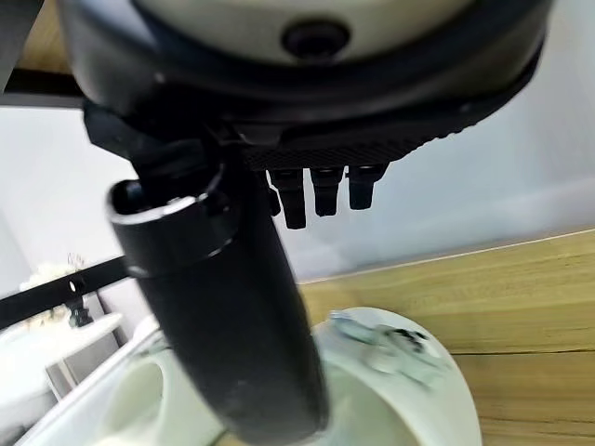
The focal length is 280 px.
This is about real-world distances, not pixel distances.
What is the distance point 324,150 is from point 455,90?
0.089 ft

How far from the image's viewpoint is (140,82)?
1.89 inches

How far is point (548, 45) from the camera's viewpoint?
150mm

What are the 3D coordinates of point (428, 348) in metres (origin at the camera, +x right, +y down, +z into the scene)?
(0.065, 0.057, 0.139)

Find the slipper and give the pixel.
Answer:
[390, 389]

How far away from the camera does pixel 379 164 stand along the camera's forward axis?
11.2 centimetres

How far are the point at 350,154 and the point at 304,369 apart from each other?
0.057 metres

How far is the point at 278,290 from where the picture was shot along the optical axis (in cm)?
6.6

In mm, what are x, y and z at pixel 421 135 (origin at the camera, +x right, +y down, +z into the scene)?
(27, -21, 60)

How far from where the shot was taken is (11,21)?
0.619 ft

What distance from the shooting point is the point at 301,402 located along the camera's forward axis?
7.8cm

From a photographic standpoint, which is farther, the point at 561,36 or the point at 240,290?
the point at 561,36

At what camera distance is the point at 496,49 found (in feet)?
0.149

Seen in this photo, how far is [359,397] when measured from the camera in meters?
0.126

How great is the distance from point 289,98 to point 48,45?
29.6cm

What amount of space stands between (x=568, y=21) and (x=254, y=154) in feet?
0.640

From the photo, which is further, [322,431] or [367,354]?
[367,354]

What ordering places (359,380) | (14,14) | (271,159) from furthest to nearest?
(14,14) → (359,380) → (271,159)
